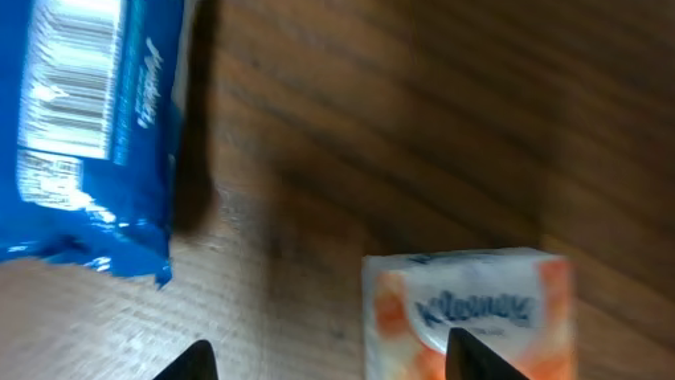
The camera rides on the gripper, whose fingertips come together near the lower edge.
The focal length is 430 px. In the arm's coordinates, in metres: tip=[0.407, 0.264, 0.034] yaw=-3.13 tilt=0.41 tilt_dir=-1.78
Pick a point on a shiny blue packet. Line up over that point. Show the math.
Shiny blue packet: at (69, 88)
Spot straight below the gripper: (308, 326)
Offset right in the picture ≈ -0.052 m
Offset up in the picture ≈ 0.062 m
Picture right, in the arm's axes = (cos(yaw), sin(yaw)) = (cos(-3.13), sin(-3.13)) = (-1.000, -0.012)
Picture up, in the arm's axes = (-sin(yaw), cos(yaw)) = (0.012, -1.000)
Move = offset right × picture right + offset up × picture up = -0.052 × (-1.000, -0.012) + 0.062 × (0.012, -1.000) = (0.053, -0.061) m
Target = tip + move = (0.407, 0.264) + (0.053, -0.061) = (0.460, 0.203) m
Length of the move = √(0.053² + (-0.061)²) = 0.081 m
Lined up already (within 0.02 m)? 0.081 ≥ 0.02, so no
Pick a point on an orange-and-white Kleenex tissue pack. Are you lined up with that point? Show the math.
Orange-and-white Kleenex tissue pack: at (493, 291)
Spot straight below the gripper: (308, 326)
Offset right in the picture ≈ 0.048 m
Offset up in the picture ≈ 0.014 m
Picture right, in the arm's axes = (cos(yaw), sin(yaw)) = (cos(-3.13), sin(-3.13)) = (-1.000, -0.012)
Picture up, in the arm's axes = (-sin(yaw), cos(yaw)) = (0.012, -1.000)
Move = offset right × picture right + offset up × picture up = 0.048 × (-1.000, -0.012) + 0.014 × (0.012, -1.000) = (-0.048, -0.015) m
Target = tip + move = (0.407, 0.264) + (-0.048, -0.015) = (0.359, 0.249) m
Length of the move = √((-0.048)² + (-0.015)²) = 0.050 m
Lined up (within 0.02 m)? 0.050 ≥ 0.02, so no
